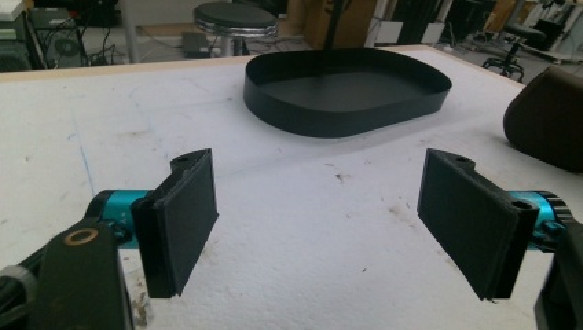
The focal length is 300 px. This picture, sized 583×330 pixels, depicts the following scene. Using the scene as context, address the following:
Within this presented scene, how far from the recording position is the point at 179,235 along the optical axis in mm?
76

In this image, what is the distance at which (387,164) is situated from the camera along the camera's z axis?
0.908 feet

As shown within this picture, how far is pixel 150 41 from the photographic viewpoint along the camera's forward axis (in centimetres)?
214.5

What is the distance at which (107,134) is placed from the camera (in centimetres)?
24.9

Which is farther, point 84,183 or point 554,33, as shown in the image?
point 554,33

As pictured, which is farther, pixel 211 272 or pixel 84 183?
pixel 84 183

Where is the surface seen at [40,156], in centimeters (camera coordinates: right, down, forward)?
(-18.4, -0.7, 21.7)

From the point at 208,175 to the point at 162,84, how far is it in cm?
27.9

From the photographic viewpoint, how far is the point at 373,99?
1.274 feet

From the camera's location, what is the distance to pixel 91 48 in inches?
71.80

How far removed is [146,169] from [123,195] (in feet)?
0.52

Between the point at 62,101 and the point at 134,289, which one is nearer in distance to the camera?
the point at 134,289

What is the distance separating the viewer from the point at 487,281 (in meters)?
0.08

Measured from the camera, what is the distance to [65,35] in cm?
123.7

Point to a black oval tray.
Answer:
(344, 112)

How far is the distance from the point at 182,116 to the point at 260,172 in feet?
0.35

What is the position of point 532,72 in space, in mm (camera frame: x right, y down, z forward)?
(2526, -974, 3101)

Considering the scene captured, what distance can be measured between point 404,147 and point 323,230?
0.15 meters
